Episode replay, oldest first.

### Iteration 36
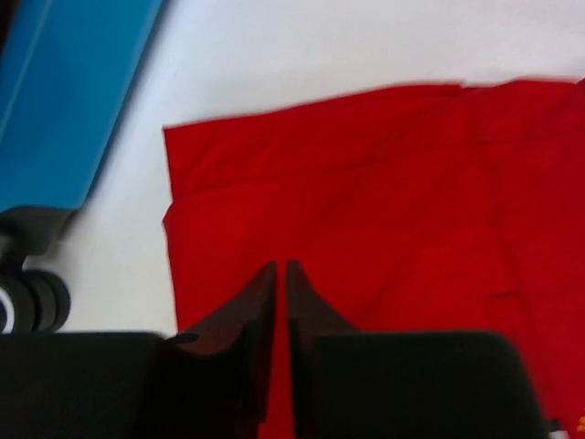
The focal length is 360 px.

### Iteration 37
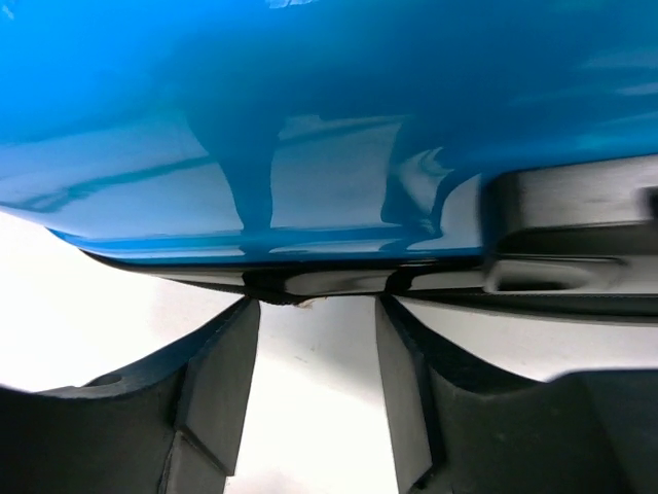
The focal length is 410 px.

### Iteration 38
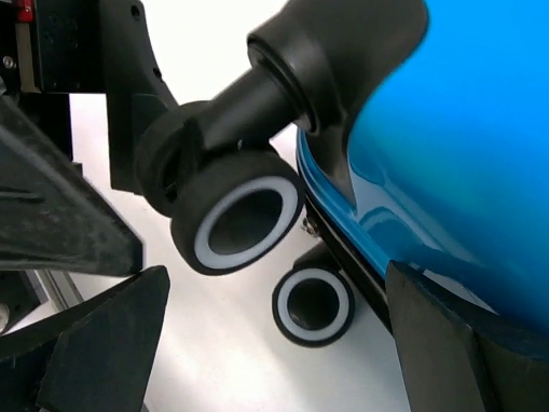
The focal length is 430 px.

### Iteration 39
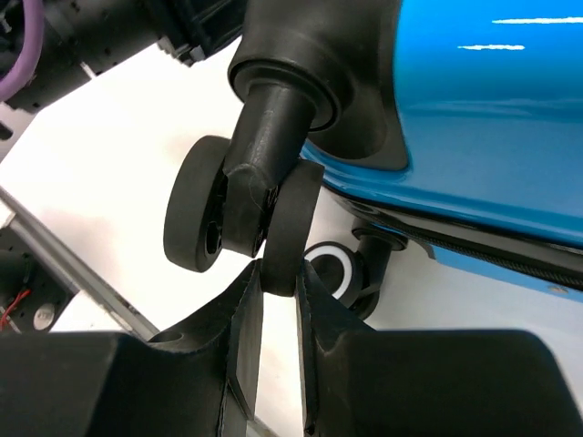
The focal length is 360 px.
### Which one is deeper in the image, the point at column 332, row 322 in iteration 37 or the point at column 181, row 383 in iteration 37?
the point at column 332, row 322 in iteration 37

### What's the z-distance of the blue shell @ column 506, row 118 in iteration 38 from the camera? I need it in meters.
0.106 m

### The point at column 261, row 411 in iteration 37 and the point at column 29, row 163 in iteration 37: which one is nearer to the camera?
the point at column 29, row 163 in iteration 37

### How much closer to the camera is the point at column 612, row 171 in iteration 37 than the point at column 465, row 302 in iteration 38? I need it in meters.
0.040 m

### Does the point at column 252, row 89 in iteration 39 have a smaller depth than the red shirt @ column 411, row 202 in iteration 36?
yes

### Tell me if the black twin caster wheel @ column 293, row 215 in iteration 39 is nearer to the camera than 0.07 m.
no

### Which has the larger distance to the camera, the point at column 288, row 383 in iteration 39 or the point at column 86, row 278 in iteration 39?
the point at column 86, row 278 in iteration 39

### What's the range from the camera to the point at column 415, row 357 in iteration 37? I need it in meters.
0.086 m

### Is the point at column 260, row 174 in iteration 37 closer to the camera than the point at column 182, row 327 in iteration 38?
yes

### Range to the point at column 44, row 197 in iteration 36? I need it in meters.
0.229 m

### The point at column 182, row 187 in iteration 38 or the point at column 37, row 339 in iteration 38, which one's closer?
the point at column 37, row 339 in iteration 38

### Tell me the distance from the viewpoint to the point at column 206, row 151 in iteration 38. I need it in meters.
0.160 m

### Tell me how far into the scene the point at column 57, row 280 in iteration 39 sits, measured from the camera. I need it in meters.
0.429 m

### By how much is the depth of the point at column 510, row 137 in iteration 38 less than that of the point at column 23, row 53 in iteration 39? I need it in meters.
0.102 m

